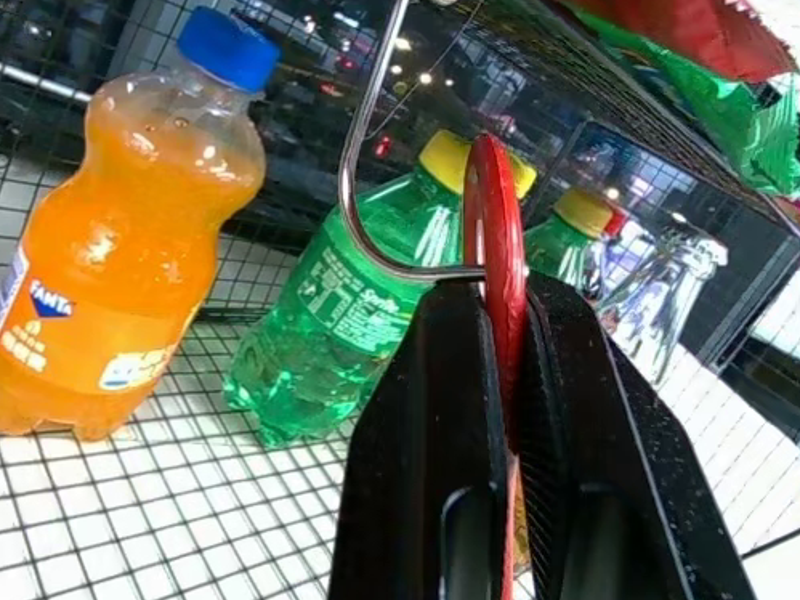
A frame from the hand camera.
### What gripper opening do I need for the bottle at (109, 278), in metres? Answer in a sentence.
The width of the bottle at (109, 278) is 0.059 meters.

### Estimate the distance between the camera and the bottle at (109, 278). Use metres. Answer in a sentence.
Along the camera's viewing axis, the bottle at (109, 278) is 0.203 meters out.

